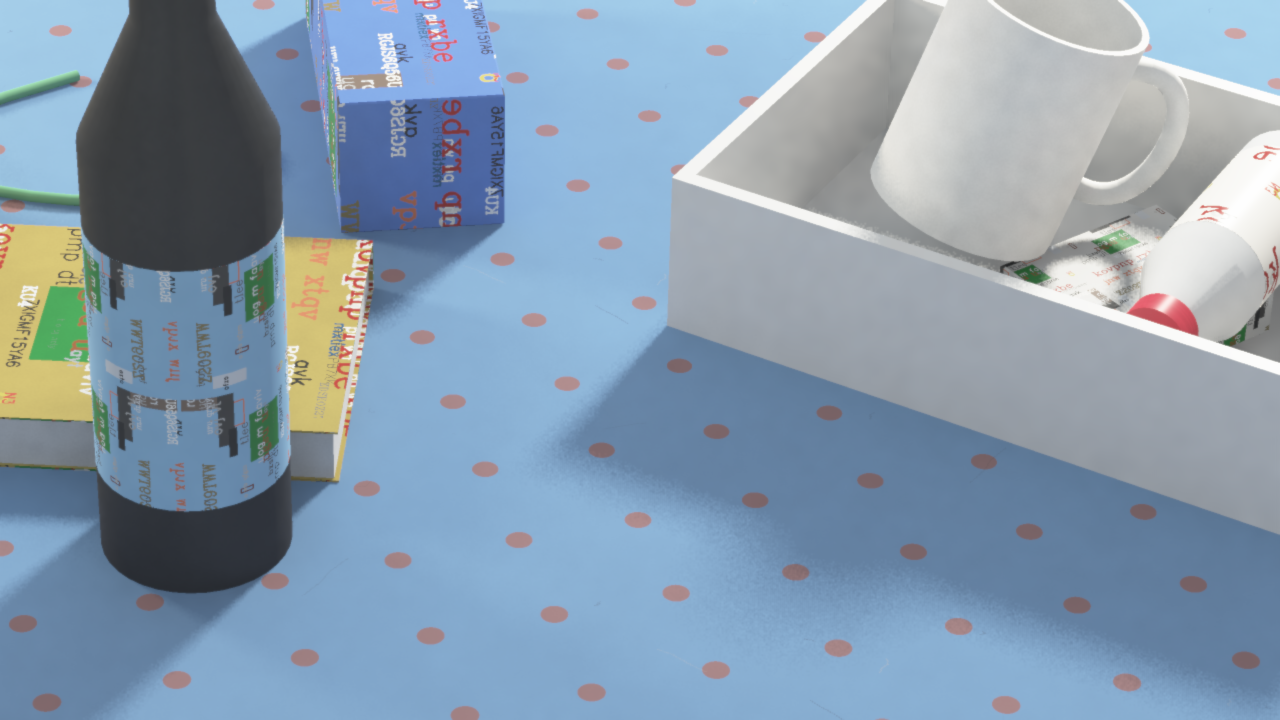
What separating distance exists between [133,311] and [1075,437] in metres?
0.40

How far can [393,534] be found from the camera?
1.61m

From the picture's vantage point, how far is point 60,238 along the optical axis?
5.691 feet

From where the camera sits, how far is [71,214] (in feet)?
5.90

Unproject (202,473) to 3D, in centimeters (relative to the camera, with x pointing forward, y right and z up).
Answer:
(154.1, -16.7, -4.3)

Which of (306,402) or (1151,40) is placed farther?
(1151,40)

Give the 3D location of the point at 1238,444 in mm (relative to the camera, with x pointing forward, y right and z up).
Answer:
(1611, 239, -34)

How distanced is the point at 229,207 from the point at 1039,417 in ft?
1.21

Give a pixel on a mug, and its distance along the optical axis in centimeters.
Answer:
[1019, 121], 168.0 centimeters

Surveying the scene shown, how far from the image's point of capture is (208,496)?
154.8cm

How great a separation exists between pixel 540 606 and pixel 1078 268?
307 millimetres

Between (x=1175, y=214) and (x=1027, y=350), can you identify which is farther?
(x=1175, y=214)

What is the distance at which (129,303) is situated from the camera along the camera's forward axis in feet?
4.92

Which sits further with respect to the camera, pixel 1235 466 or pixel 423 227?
pixel 423 227

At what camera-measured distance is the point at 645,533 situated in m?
1.61

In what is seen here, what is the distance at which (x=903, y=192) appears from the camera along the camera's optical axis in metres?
1.71

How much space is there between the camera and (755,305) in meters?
1.71

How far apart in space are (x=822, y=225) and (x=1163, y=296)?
143 mm
